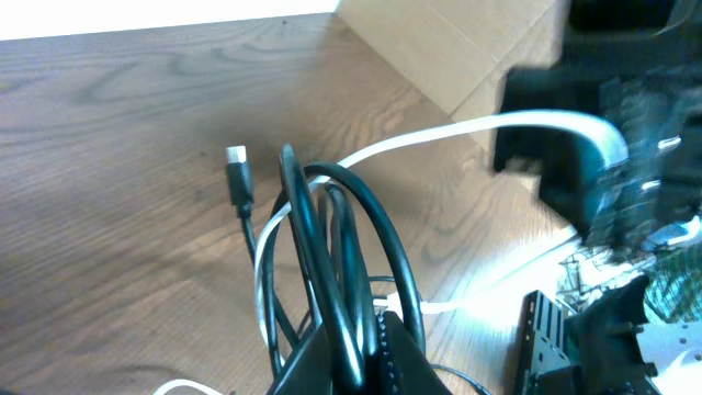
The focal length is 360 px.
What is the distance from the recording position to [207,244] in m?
0.383

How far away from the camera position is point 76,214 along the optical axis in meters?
0.333

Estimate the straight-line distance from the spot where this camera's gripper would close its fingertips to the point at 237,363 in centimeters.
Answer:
28.4

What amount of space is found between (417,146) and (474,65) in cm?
26.7

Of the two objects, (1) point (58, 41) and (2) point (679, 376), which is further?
(1) point (58, 41)

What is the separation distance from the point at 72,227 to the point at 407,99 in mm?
720

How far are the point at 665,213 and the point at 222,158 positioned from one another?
44.0 cm

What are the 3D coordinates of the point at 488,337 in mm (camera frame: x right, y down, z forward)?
(197, 204, 520)

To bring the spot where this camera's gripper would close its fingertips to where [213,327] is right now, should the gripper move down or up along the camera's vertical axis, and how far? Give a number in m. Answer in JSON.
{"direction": "down", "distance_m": 0.089}

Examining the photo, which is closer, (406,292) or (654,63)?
(406,292)

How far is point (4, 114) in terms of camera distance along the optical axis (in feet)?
1.163

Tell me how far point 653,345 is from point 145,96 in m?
0.653

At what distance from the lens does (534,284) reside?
668 mm

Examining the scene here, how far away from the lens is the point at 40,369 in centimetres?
25.9

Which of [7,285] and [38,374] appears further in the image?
[7,285]

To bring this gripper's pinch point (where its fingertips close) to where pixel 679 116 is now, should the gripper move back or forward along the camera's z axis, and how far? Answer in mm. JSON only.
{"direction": "forward", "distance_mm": 55}

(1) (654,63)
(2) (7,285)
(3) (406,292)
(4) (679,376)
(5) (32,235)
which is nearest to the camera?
(3) (406,292)

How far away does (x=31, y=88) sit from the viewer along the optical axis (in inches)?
15.15

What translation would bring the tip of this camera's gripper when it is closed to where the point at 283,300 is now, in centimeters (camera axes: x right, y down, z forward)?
(-7.7, 7.8, 29.4)

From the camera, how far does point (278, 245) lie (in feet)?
1.406

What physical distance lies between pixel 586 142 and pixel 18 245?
1.358ft

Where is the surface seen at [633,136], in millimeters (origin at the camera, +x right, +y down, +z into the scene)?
(119, -26, 150)

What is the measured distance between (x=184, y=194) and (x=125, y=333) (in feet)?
0.520

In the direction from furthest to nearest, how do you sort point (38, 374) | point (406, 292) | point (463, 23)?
point (463, 23)
point (38, 374)
point (406, 292)

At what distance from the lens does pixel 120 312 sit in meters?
0.305

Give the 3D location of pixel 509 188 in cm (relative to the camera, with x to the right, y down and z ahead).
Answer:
(38.0, -2.5, 87.0)

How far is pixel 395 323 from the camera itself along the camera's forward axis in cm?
8.2
